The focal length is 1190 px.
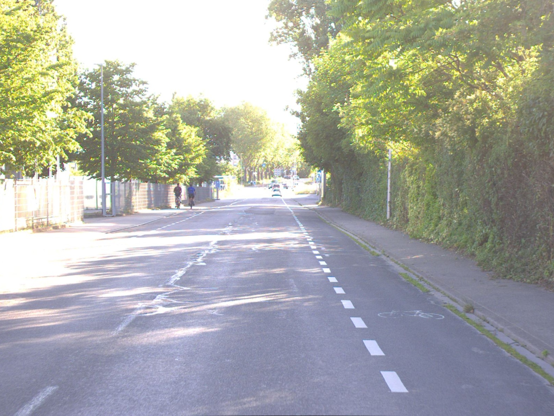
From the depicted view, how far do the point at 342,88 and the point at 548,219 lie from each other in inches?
1419

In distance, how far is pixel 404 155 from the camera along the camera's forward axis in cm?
4256

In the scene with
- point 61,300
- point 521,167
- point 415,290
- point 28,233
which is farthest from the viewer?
point 28,233

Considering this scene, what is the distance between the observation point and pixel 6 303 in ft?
48.7

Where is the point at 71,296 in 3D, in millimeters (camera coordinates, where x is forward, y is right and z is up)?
(15633, -2698, -1156)

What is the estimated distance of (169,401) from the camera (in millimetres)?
8165

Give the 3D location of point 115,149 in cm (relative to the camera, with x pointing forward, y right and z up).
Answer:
(6068, -824, 297)

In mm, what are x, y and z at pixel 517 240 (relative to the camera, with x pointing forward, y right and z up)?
(20945, 4253, -561)

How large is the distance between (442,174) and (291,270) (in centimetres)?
1296

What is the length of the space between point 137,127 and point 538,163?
44.1 m

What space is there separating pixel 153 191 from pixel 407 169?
32.5m

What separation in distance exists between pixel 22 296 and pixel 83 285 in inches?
63.1

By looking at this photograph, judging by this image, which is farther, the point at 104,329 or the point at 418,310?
the point at 418,310

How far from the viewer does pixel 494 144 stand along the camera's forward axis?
22638 millimetres

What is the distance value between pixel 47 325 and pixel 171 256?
1073cm

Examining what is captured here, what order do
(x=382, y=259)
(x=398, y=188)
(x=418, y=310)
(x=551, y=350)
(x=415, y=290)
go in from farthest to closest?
(x=398, y=188)
(x=382, y=259)
(x=415, y=290)
(x=418, y=310)
(x=551, y=350)

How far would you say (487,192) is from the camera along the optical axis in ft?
79.7

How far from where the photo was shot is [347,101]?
161ft

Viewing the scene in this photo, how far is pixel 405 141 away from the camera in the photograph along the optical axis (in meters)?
40.1

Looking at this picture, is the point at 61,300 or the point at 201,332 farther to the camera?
the point at 61,300

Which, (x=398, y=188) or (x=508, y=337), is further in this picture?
(x=398, y=188)

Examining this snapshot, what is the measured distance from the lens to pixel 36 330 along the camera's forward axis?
12.0 m

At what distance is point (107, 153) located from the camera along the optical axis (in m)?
62.9
